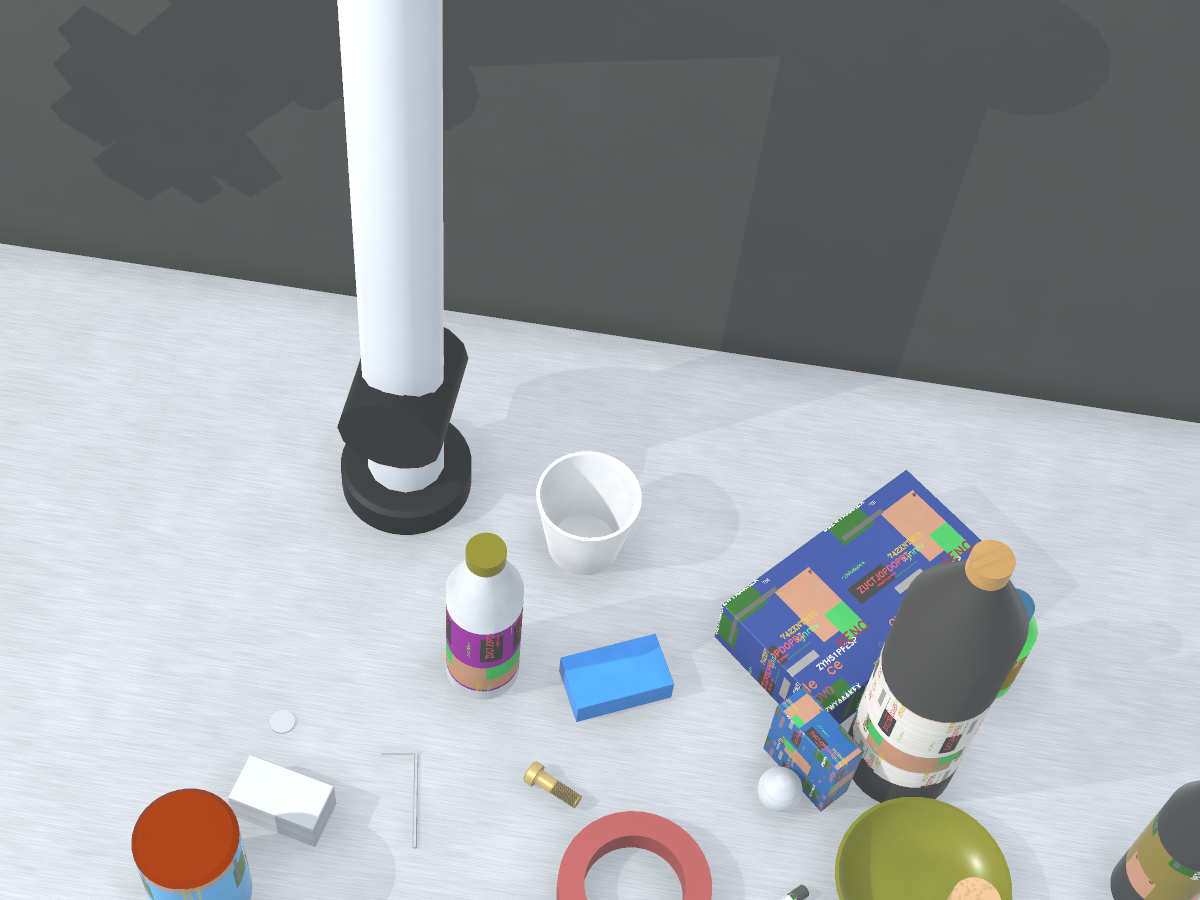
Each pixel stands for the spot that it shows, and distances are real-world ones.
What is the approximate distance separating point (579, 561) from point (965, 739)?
1.141ft

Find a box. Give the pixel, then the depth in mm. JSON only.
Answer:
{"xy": [813, 748], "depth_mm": 1403}

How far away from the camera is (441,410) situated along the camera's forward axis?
1454mm

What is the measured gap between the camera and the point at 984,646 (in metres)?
1.257

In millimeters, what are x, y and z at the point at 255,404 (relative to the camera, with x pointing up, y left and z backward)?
(40, 301, -1630)

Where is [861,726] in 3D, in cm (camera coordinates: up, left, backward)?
(-21.0, -19.9, -142.1)

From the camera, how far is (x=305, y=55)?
1.457m

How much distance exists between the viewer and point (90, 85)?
1.519m

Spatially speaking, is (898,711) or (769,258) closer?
(898,711)

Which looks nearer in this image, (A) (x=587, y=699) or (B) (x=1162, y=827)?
(B) (x=1162, y=827)

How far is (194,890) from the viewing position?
1283 millimetres

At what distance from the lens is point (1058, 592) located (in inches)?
62.16

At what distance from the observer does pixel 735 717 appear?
1.494 metres

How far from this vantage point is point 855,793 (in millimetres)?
1465

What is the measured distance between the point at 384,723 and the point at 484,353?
1.220ft

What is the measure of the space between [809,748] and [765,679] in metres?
0.101

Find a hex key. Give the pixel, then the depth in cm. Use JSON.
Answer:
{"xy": [415, 788], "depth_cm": 143.9}

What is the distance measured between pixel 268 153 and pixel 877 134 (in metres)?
0.504

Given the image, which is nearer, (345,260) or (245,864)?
(245,864)
